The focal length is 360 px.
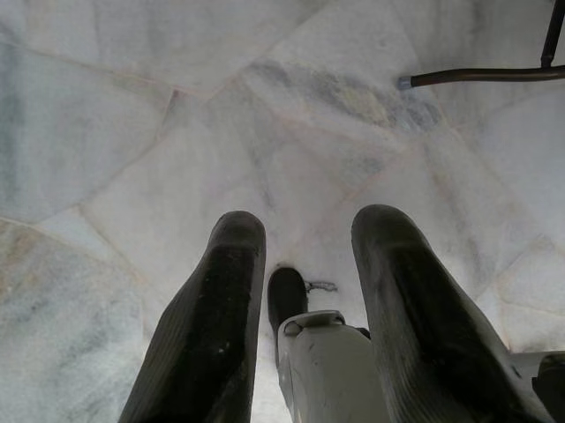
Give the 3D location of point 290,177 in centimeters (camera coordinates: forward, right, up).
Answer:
(67.4, 0.8, 6.3)

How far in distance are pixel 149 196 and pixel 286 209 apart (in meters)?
0.251

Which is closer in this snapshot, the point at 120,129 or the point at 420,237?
the point at 420,237

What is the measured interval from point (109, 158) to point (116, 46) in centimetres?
21.4

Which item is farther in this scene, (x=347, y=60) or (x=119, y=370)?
(x=347, y=60)

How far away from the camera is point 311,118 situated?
687 millimetres

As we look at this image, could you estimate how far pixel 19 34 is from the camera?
25.78 inches

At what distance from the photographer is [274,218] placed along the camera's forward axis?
0.666 meters

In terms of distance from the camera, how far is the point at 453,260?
68.7 cm

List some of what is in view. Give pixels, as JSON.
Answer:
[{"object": "thin dark metal leg", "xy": [480, 76]}]

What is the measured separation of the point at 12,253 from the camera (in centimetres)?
62.5

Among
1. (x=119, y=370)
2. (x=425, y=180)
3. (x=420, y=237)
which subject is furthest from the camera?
(x=425, y=180)

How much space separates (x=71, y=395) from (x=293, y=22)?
31.31 inches

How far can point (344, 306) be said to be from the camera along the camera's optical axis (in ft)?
2.166

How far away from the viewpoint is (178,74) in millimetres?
672

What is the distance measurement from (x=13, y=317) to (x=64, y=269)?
0.377 ft

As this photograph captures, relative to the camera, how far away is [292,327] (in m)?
0.312

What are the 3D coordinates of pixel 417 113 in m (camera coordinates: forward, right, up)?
(0.706, 0.258, 0.194)
